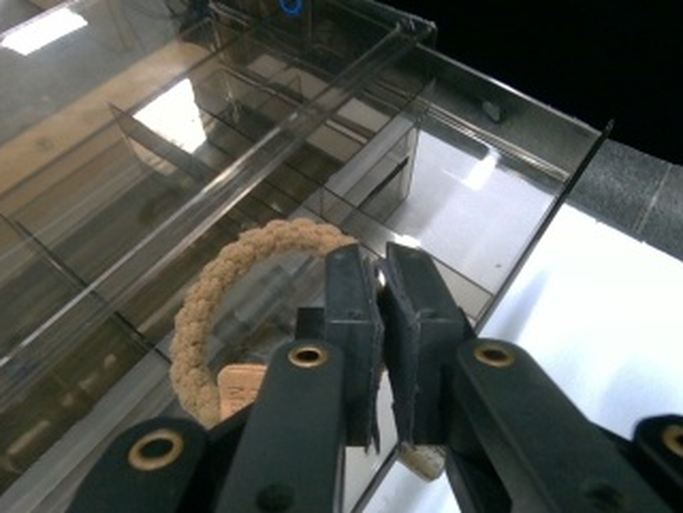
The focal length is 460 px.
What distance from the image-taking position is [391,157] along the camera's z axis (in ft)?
0.671

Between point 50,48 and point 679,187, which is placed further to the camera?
point 679,187

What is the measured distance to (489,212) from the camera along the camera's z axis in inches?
10.23

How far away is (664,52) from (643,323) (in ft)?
3.159

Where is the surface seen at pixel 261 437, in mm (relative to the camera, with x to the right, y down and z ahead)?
(-10, 22, 56)

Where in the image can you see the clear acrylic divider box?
[515,118]

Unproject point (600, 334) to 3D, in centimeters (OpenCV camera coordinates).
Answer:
(12.2, 3.7, 22.1)

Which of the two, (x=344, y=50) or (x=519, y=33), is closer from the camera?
(x=344, y=50)

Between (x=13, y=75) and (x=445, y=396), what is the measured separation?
0.215 metres

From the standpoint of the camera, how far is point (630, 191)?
1069 mm

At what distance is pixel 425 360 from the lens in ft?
0.258

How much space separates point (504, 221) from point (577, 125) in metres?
0.101

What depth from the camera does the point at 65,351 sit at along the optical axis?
0.108 m

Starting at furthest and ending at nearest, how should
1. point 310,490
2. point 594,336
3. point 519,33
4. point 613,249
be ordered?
point 519,33
point 613,249
point 594,336
point 310,490

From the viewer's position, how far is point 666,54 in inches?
36.55

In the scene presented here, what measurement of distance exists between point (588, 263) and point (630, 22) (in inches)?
37.04

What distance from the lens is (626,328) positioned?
0.223 metres

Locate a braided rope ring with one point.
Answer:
(227, 311)

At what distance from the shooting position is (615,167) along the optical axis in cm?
110.5
